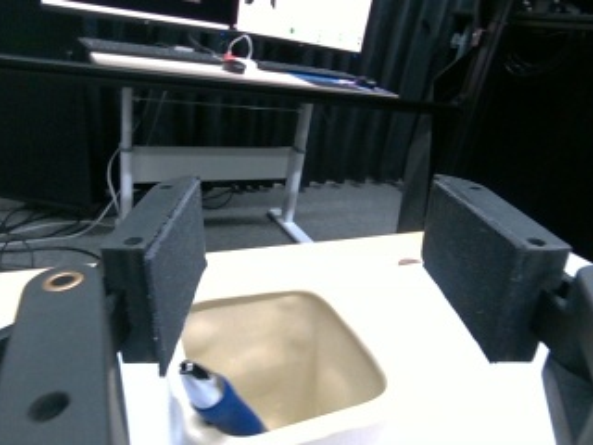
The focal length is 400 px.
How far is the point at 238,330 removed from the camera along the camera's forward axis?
0.19 meters

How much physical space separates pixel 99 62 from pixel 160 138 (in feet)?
2.69

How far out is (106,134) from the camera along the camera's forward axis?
153.4 centimetres

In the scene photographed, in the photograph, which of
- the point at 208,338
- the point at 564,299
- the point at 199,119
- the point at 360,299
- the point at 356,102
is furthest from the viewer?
the point at 199,119

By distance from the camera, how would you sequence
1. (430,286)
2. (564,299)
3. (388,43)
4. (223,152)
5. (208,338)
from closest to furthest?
(564,299), (208,338), (430,286), (223,152), (388,43)

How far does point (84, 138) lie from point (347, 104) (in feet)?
3.05

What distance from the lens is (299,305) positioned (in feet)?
0.63

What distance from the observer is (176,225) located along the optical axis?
9.1 cm

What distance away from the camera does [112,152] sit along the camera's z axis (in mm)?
1579

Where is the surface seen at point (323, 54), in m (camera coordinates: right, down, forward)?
(0.140, -0.886, 2.127)

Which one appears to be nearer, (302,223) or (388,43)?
(302,223)

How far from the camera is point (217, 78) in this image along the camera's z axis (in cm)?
104.0

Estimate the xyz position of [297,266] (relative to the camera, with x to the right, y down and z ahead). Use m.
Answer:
(0.001, 0.048, 0.447)

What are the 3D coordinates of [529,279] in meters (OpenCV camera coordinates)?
(0.046, 0.011, 0.080)

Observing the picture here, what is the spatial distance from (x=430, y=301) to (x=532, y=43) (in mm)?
1228

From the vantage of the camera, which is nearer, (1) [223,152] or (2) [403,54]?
(1) [223,152]

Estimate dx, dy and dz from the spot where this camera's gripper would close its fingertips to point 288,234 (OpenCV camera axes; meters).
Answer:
(-0.048, 0.054, 1.763)

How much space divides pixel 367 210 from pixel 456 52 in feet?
3.67

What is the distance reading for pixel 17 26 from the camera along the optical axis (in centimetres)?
130.8

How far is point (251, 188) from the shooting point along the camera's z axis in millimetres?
2316

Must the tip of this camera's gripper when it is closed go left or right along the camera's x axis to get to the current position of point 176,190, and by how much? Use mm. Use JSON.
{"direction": "left", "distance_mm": 39}

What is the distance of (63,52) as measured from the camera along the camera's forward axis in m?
1.34

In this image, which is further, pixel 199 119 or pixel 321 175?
pixel 321 175

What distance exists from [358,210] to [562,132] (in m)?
1.22

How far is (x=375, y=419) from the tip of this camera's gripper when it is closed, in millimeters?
66

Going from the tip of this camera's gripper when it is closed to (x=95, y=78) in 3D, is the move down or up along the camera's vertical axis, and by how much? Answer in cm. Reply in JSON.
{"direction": "up", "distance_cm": 31.5}

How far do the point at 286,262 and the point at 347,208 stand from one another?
1.91 metres
